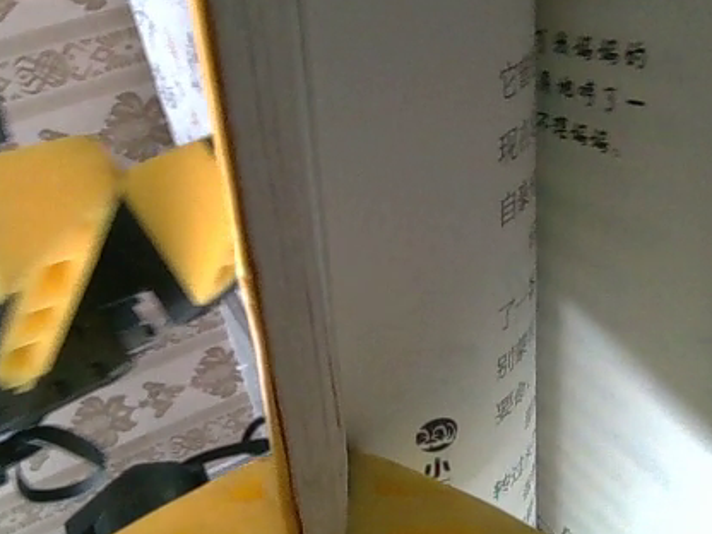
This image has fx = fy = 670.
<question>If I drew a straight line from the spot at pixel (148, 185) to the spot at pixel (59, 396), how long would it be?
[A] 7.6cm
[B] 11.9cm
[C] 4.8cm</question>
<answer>[A] 7.6cm</answer>
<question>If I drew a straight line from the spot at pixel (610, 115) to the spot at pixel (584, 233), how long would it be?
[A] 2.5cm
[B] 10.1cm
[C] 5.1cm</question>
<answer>[A] 2.5cm</answer>
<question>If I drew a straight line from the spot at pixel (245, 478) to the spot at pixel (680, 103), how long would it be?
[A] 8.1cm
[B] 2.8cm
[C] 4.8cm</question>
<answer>[A] 8.1cm</answer>
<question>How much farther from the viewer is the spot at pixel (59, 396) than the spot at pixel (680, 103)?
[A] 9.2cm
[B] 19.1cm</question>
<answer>[A] 9.2cm</answer>
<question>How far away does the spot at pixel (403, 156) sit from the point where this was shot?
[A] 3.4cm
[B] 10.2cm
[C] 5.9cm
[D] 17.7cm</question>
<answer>[B] 10.2cm</answer>
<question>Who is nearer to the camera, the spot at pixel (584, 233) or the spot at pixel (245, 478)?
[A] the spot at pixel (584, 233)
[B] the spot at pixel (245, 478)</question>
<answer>[B] the spot at pixel (245, 478)</answer>
